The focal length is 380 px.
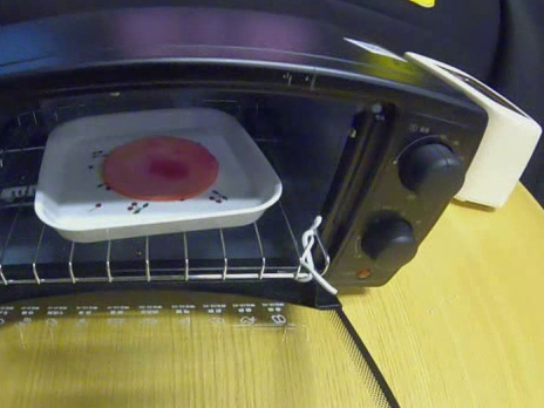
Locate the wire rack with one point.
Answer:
(133, 257)

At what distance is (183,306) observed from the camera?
0.696ft

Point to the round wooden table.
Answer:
(496, 357)

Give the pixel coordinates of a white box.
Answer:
[496, 141]

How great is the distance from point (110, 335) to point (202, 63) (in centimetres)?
17.1

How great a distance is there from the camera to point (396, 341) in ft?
0.732

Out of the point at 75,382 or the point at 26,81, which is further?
the point at 75,382

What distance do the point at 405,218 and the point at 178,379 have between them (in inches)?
6.19

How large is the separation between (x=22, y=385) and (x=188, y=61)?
0.657 feet

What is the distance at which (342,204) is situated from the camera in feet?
0.621

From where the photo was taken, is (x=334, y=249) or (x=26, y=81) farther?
(x=334, y=249)

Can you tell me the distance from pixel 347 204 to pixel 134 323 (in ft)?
0.463

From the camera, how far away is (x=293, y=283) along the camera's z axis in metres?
0.226

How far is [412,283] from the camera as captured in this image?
10.67 inches

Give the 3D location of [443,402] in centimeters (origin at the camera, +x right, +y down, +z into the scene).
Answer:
(12.2, 12.5, 18.9)

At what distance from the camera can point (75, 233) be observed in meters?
0.213

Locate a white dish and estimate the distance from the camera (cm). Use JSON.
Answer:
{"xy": [155, 181], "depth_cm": 27.4}

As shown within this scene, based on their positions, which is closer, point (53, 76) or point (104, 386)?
point (53, 76)

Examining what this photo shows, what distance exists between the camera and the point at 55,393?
0.489ft

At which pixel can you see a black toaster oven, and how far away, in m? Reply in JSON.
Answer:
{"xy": [179, 63], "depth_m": 0.120}

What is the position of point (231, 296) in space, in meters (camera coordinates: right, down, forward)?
(-0.024, 0.064, 0.223)

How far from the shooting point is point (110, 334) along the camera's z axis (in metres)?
0.187
